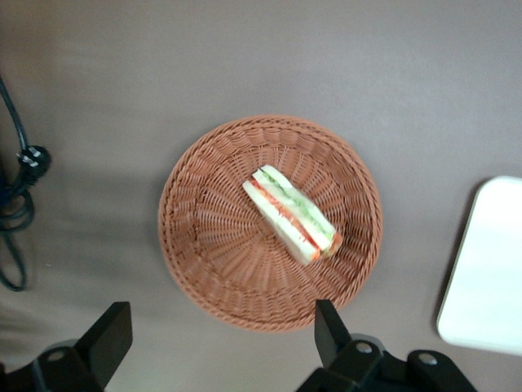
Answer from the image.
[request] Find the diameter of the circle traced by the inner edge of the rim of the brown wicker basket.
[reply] 28 cm
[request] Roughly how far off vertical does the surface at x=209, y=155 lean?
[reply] 31 deg
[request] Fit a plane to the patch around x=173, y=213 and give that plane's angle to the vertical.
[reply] 33 deg
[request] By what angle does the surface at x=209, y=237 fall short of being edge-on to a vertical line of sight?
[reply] 86 deg
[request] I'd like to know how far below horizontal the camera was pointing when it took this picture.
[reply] 79 deg
